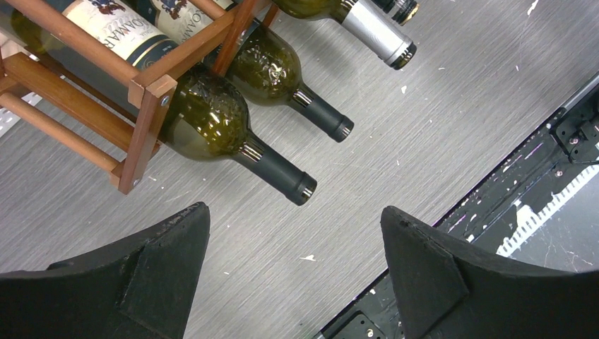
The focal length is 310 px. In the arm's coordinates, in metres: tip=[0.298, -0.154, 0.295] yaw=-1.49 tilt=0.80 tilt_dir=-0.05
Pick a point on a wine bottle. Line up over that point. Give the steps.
Wine bottle: pixel (206, 132)
Spot straight below the gripper: (278, 180)
Gap right in the image ≈ -0.057 m
Gap up in the image ≈ 0.041 m
Image right, in the arm's axes = (cos(yaw), sin(yaw)) = (cos(-1.49), sin(-1.49)) = (0.081, -0.997)
Image up, in the arm's axes = (-sin(yaw), cos(yaw)) = (0.997, 0.081)
Move = gap right * image right + gap up * image up = -0.057 * (0.081, -0.997) + 0.041 * (0.997, 0.081) = (0.036, 0.060) m
Goal = tip + move = (0.298, -0.154) + (0.036, 0.060) = (0.334, -0.094) m
Distance to move = sqrt(0.036^2 + 0.060^2) = 0.070 m
Lined up before the move (within 0.02 m)? 0.070 >= 0.02, so no
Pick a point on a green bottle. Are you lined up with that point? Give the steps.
Green bottle: pixel (360, 18)
Spot straight below the gripper: (278, 180)
Gap right in the image ≈ 0.070 m
Gap up in the image ≈ 0.139 m
Image right, in the arm's axes = (cos(yaw), sin(yaw)) = (cos(-1.49), sin(-1.49)) = (0.081, -0.997)
Image up, in the arm's axes = (-sin(yaw), cos(yaw)) = (0.997, 0.081)
Move = gap right * image right + gap up * image up = 0.070 * (0.081, -0.997) + 0.139 * (0.997, 0.081) = (0.144, -0.059) m
Goal = tip + move = (0.298, -0.154) + (0.144, -0.059) = (0.442, -0.213) m
Distance to move = sqrt(0.144^2 + (-0.059)^2) = 0.156 m
Lined up (within 0.02 m)? 0.156 >= 0.02, so no
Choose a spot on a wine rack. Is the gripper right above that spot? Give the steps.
Wine rack: pixel (30, 75)
Spot straight below the gripper: (278, 180)
Gap right in the image ≈ -0.192 m
Gap up in the image ≈ 0.085 m
Image right, in the arm's axes = (cos(yaw), sin(yaw)) = (cos(-1.49), sin(-1.49)) = (0.081, -0.997)
Image up, in the arm's axes = (-sin(yaw), cos(yaw)) = (0.997, 0.081)
Move = gap right * image right + gap up * image up = -0.192 * (0.081, -0.997) + 0.085 * (0.997, 0.081) = (0.069, 0.198) m
Goal = tip + move = (0.298, -0.154) + (0.069, 0.198) = (0.367, 0.044) m
Distance to move = sqrt(0.069^2 + 0.198^2) = 0.210 m
Lined up (within 0.02 m)? 0.210 >= 0.02, so no
